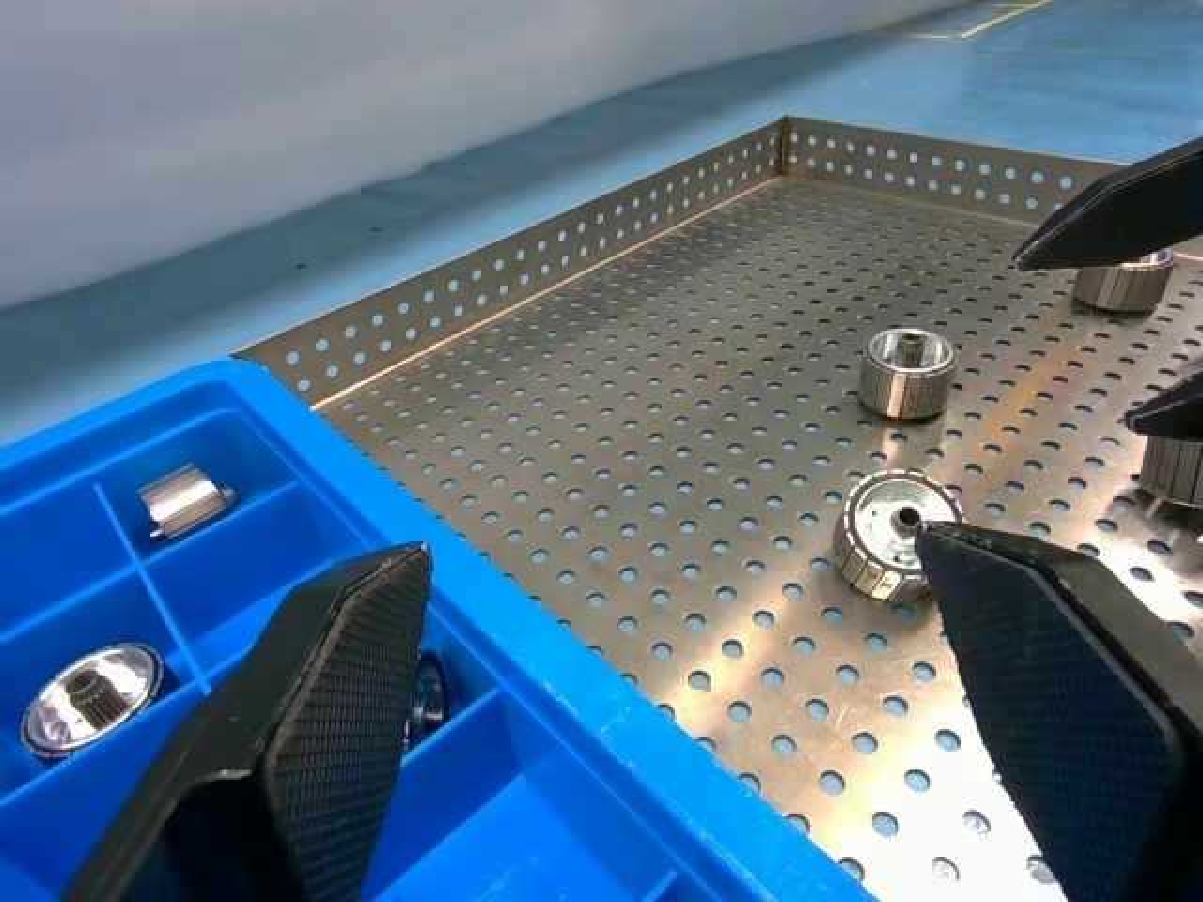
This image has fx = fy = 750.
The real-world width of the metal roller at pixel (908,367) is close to 3.5 centimeters.
